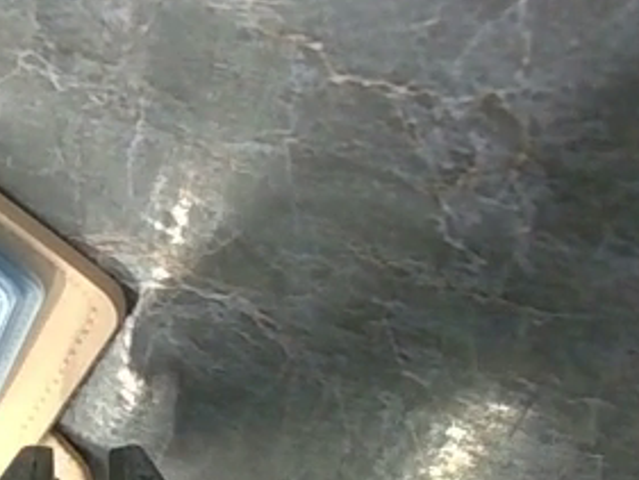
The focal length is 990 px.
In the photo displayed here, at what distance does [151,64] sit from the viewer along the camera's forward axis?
4.42 inches

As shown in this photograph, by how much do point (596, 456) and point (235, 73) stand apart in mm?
59

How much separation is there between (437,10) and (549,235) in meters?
0.025

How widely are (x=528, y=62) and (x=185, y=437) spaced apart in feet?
0.257

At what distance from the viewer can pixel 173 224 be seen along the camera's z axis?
124 millimetres

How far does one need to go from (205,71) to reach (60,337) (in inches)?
1.96

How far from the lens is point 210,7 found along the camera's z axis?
10.6cm

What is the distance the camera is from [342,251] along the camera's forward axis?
11.6 centimetres

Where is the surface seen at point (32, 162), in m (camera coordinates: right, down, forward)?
(-0.038, -0.011, 0.128)

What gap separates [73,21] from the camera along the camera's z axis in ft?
0.371

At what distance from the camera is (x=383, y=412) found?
0.128m

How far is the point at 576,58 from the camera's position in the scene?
0.095 m

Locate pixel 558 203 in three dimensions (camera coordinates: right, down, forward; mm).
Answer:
(22, -3, 103)

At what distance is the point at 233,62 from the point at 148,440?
6.9 centimetres

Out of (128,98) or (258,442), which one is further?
(258,442)

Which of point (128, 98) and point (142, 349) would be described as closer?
point (128, 98)

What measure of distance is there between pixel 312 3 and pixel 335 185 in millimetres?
20

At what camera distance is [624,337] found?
0.357 ft

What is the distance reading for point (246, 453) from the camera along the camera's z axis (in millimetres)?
144

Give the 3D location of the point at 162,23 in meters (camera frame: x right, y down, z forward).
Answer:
(-0.017, -0.023, 0.109)

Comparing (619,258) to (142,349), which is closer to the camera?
(619,258)
